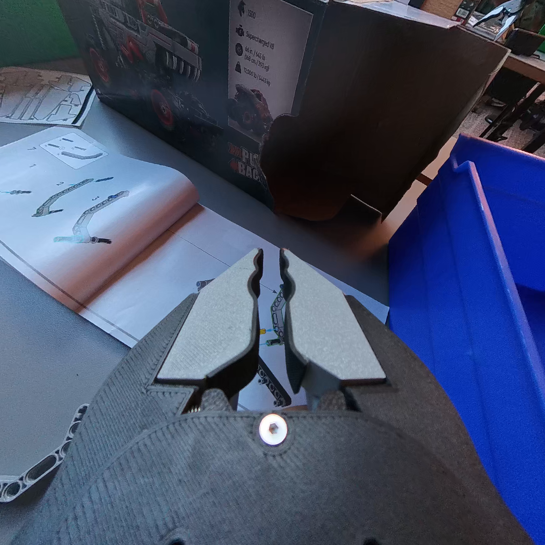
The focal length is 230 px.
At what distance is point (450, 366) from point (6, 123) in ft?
1.392

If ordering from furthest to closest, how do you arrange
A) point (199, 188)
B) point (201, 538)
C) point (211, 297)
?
point (199, 188) > point (211, 297) > point (201, 538)

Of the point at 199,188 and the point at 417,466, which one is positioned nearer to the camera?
the point at 417,466

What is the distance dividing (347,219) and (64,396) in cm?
26.1

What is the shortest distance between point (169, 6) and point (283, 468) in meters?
0.253

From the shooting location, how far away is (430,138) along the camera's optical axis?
18.3 centimetres

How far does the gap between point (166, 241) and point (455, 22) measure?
241 mm

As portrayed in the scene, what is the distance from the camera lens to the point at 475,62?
5.61 inches

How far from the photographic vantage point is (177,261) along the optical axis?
0.184 metres

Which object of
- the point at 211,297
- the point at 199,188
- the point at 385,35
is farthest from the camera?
the point at 199,188

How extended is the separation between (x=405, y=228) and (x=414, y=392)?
7.10 inches

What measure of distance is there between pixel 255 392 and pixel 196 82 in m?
0.235

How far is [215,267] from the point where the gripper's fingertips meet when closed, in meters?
0.059

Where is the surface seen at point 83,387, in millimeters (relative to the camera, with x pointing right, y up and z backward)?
(-111, -67, -135)

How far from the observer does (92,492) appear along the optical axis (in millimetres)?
41

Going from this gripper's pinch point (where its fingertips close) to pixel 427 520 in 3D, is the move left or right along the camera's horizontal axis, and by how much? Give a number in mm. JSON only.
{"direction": "right", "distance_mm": 27}

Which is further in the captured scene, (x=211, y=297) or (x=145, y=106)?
(x=145, y=106)

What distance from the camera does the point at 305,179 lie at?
0.250m

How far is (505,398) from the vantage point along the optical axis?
8.2cm

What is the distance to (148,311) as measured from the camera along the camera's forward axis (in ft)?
0.526

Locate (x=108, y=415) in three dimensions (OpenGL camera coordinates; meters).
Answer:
(-0.040, -0.035, -0.055)

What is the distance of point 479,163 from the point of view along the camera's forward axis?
0.165 meters

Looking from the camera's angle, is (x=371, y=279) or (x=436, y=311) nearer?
(x=436, y=311)

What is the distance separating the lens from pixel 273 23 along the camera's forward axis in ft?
0.421

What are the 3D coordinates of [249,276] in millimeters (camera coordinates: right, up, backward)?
(-11, -2, -106)

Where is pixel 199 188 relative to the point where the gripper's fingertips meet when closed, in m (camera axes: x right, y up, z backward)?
(-0.073, 0.070, -0.077)

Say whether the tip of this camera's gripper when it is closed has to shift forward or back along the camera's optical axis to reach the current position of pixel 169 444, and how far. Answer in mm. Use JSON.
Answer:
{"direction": "back", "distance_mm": 105}
